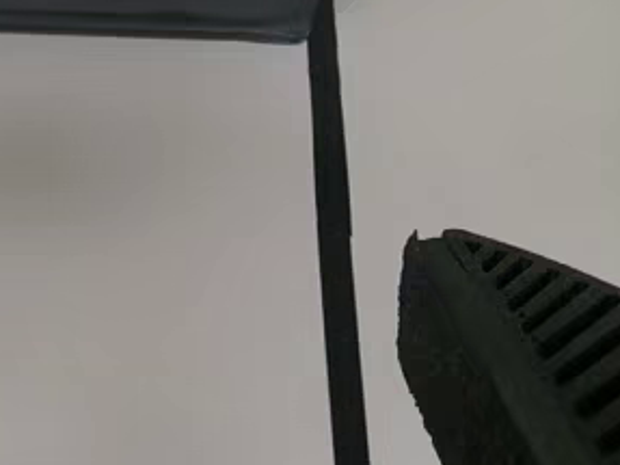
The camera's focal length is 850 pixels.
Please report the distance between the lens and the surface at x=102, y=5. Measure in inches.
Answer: About 19.0 inches.
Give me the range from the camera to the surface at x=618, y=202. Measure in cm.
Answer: About 52.7 centimeters.
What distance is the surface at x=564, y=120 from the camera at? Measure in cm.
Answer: About 54.3 centimeters.
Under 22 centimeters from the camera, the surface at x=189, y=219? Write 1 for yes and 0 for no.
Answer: 0
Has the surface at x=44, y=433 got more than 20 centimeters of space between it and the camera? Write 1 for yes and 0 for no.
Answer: 1
